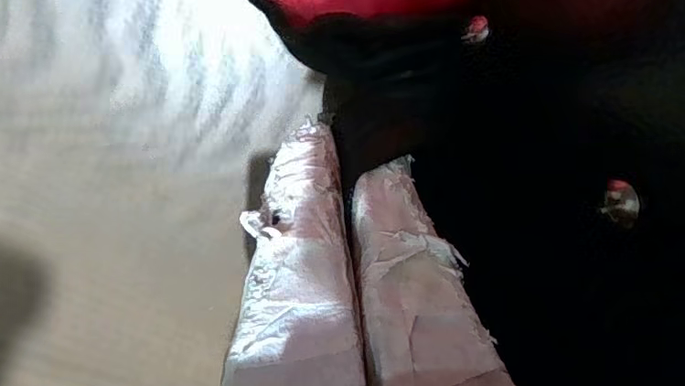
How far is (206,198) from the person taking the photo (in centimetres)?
27.5

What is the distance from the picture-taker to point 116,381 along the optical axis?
30.0 centimetres

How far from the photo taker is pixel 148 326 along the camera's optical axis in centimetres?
29.2

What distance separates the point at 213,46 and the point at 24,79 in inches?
3.65

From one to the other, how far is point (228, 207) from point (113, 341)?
9.6cm

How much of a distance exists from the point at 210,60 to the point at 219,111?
2.3 cm

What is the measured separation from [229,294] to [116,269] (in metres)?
0.058

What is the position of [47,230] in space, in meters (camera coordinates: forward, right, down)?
(0.279, -0.147, 0.018)

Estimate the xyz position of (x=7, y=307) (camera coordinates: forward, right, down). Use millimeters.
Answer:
(290, -174, 60)

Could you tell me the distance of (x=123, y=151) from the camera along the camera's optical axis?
270 mm

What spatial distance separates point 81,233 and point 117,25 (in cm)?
10.3

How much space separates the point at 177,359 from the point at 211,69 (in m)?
0.148

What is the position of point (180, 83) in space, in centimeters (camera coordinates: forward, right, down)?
(26.2, -7.4, -5.0)

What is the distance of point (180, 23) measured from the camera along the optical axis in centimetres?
25.5

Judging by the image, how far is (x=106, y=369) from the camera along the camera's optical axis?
29.8 centimetres

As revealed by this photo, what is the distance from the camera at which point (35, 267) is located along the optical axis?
0.284 metres

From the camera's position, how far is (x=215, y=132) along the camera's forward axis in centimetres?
26.7

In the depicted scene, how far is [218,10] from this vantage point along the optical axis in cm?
25.3
